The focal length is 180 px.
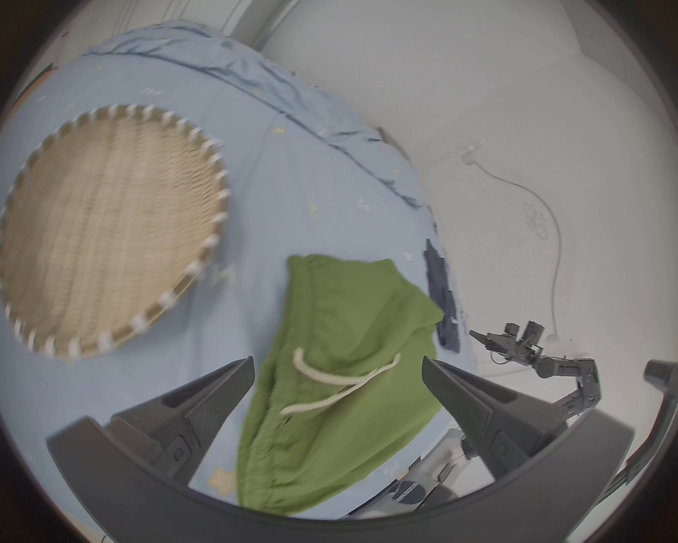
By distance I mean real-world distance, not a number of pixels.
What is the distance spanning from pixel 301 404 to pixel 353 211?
421 mm

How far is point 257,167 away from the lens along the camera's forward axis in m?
0.292

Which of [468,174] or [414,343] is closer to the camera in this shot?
[414,343]

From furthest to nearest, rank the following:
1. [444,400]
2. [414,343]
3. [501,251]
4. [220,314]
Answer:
[501,251] > [414,343] > [220,314] > [444,400]

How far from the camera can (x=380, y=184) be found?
68.2 cm

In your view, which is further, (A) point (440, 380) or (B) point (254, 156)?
(B) point (254, 156)

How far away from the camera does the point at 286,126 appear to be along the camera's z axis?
40.1 centimetres

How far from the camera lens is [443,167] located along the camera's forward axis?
3.694 ft

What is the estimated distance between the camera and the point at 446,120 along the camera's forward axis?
47.49 inches

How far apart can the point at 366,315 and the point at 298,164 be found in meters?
0.349

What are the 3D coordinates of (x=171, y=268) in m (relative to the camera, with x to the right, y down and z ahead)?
(-0.170, -0.004, 0.146)

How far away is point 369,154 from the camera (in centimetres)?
61.4

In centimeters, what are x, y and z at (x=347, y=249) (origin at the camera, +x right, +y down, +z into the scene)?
(1.9, -4.8, 38.3)

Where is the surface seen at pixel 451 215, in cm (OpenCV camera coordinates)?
(71.9, -36.3, 102.7)

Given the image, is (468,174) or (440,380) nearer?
(440,380)

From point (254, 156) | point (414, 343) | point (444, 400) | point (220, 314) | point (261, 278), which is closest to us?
point (444, 400)

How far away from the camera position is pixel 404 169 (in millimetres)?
784

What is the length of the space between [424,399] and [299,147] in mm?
669

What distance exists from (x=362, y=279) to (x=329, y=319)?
84mm

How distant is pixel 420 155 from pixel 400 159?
0.875 m

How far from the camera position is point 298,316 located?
21.7 cm

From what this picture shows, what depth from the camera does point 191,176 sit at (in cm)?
17.2

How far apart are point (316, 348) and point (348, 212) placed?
331 millimetres
